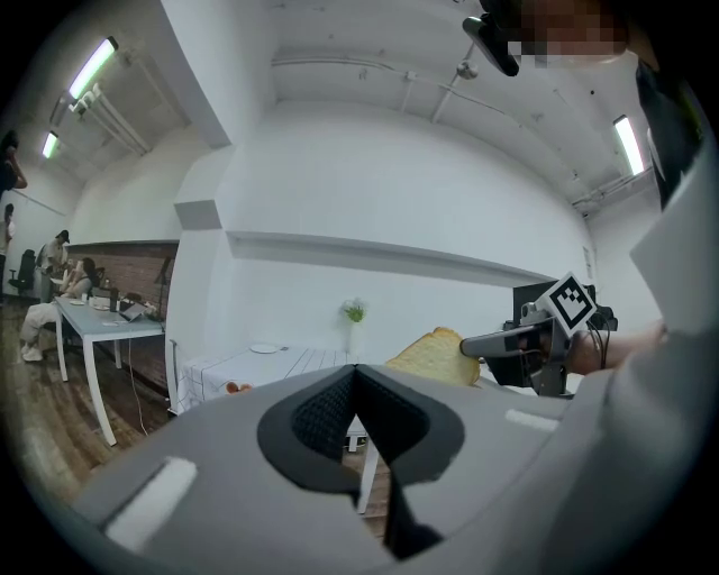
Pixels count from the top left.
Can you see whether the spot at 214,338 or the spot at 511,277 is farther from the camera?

the spot at 511,277

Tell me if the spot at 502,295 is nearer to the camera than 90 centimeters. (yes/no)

no

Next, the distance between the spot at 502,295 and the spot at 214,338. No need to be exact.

~234 centimeters

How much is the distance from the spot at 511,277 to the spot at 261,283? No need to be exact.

~220 centimeters

